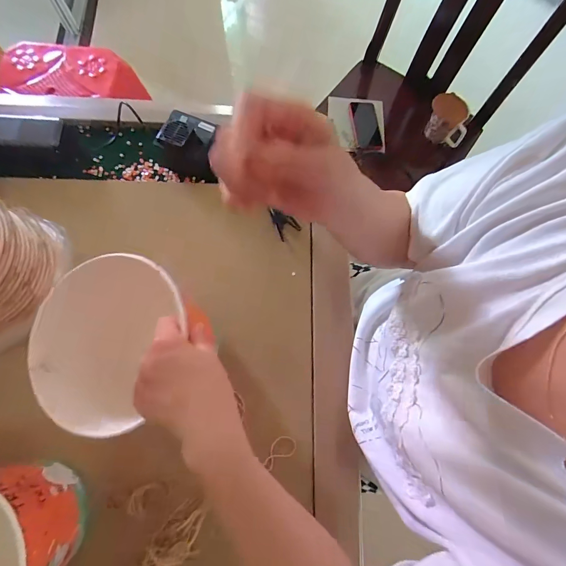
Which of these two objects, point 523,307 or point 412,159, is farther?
point 412,159

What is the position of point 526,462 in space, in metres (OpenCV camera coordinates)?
(0.152, 0.112, 0.203)

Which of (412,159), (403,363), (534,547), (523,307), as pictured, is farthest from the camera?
(412,159)

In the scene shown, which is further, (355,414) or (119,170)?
(119,170)

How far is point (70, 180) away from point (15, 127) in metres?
0.11

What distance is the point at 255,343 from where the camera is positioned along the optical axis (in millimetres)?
503

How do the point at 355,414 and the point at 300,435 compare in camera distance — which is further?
the point at 300,435

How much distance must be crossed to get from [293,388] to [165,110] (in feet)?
1.65

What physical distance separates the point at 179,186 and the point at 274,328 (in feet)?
0.89

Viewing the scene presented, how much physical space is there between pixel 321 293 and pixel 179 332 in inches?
11.39

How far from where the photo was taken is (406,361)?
342 mm

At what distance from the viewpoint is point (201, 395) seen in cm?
25.7

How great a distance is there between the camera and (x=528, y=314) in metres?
0.22

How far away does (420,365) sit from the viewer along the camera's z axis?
12.62 inches

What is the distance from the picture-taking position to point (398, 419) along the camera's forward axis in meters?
0.31

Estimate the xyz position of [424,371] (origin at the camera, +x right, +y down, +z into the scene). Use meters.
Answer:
(0.134, 0.084, 0.309)

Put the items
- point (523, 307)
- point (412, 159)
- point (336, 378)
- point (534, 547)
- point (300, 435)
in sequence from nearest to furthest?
1. point (534, 547)
2. point (523, 307)
3. point (300, 435)
4. point (336, 378)
5. point (412, 159)

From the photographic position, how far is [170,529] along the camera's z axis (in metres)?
0.37

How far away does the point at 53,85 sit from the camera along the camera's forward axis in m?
0.76

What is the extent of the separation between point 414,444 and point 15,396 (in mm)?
539

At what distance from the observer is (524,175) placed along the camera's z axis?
0.804 ft

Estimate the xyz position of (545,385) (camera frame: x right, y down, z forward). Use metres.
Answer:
(0.167, 0.065, 0.207)

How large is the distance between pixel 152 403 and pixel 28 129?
0.49 meters
